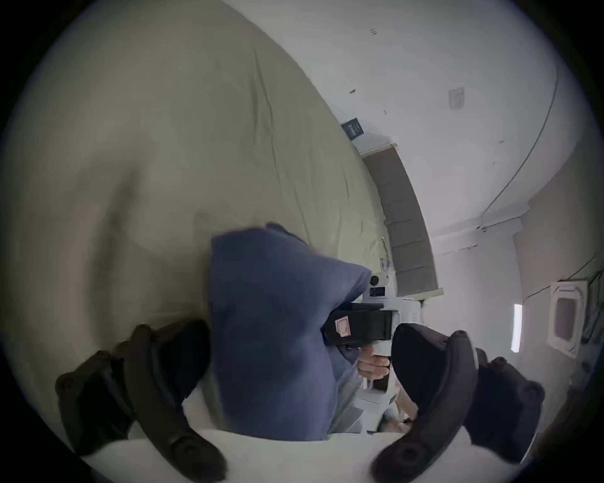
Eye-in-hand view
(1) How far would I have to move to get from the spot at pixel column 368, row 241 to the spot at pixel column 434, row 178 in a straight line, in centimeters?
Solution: Roughly 192.4 cm.
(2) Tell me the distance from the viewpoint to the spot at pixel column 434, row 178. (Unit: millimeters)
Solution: Roughly 1704 mm.
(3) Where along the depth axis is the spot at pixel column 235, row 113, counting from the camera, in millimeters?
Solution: Roughly 149 mm.
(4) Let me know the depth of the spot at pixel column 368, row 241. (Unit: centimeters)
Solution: Roughly 60.9 cm.
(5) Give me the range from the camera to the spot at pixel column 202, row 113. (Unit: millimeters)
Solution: Roughly 114 mm.
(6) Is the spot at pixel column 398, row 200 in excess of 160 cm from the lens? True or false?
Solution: False.
